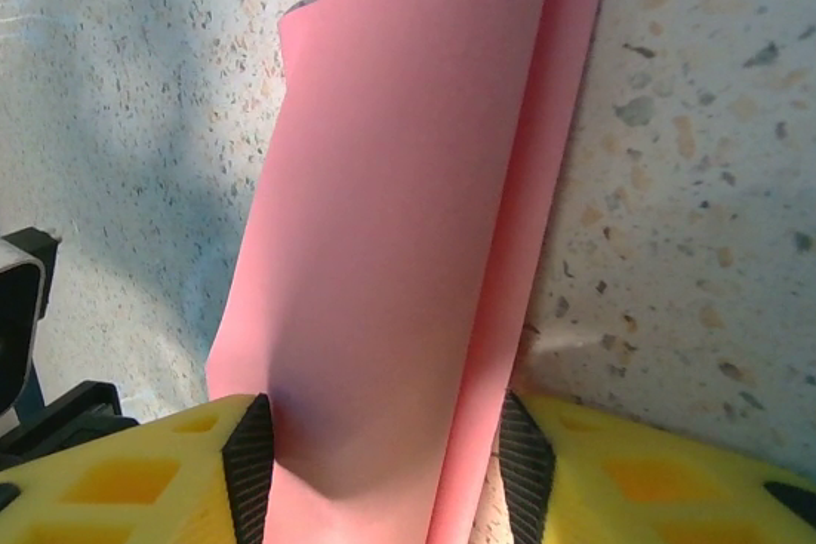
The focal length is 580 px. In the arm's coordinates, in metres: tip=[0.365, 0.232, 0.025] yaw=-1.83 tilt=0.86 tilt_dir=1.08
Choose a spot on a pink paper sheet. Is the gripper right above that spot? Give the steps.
Pink paper sheet: at (357, 291)
Going straight down, the gripper lands at: (386, 423)
Error right in the image: about -0.003 m
Error up in the image: about 0.023 m
Image right, in the arm's axes = (cos(yaw), sin(yaw)) = (cos(-1.83), sin(-1.83)) = (-0.256, -0.967)
Image up, in the arm's axes = (-sin(yaw), cos(yaw)) = (0.967, -0.256)
Move = error right * image right + error up * image up = -0.003 * (-0.256, -0.967) + 0.023 * (0.967, -0.256) = (0.023, -0.003) m
Goal = tip + move = (0.365, 0.232) + (0.023, -0.003) = (0.388, 0.229) m
Distance to move = sqrt(0.023^2 + (-0.003)^2) = 0.023 m
Lined up (within 0.02 m)? 0.023 >= 0.02, so no
